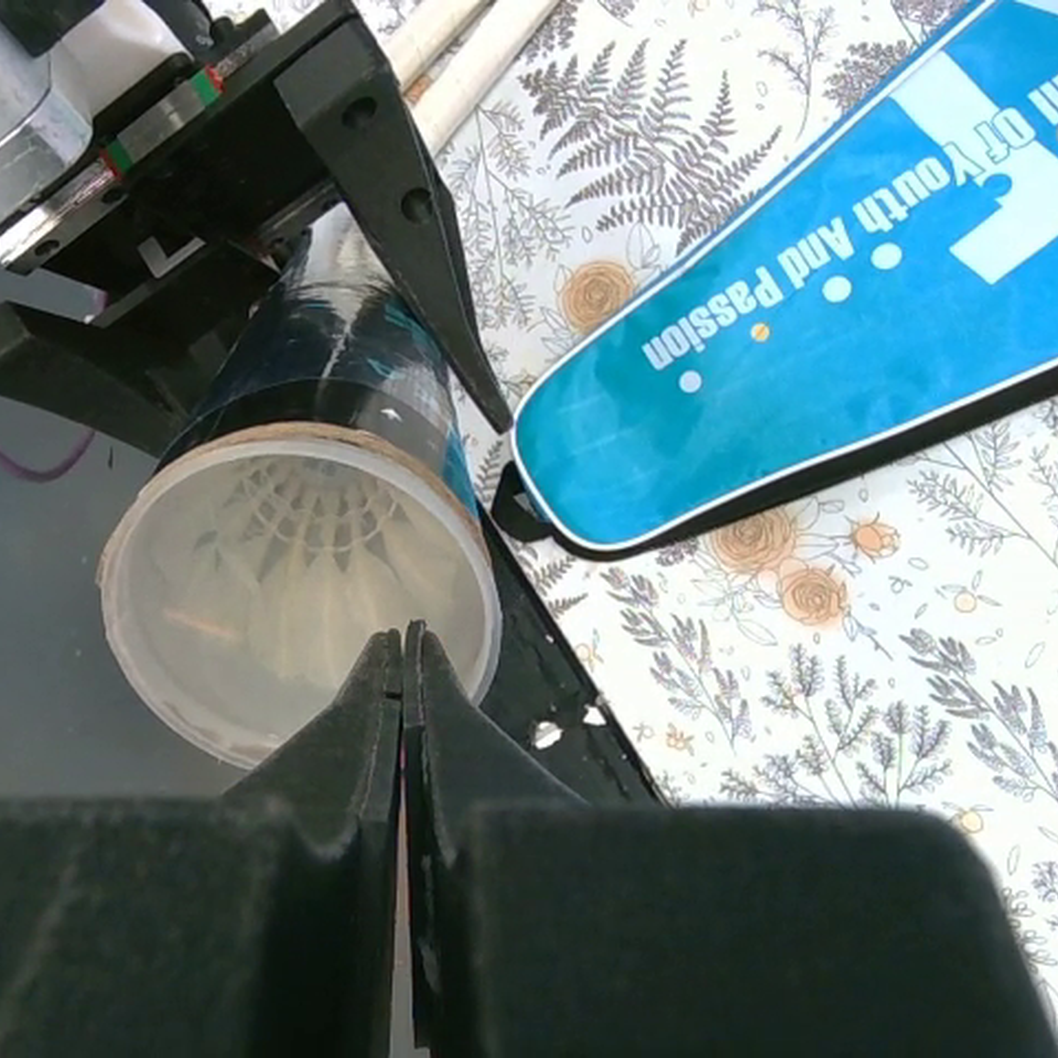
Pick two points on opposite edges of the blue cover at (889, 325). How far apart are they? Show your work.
Physical size: about 13.4 cm
Opposite edges: (770, 188), (959, 406)
Size in pixels = sqrt((959 - 770)^2 + (406 - 188)^2) = 289 px
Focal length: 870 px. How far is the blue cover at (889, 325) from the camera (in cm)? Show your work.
Distance = focal length * physical size / size in pixels = 870 * 13.4 / 289 = 40.3 cm
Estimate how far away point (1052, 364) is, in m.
0.365
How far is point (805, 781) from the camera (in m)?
0.414
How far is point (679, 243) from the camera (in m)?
0.447
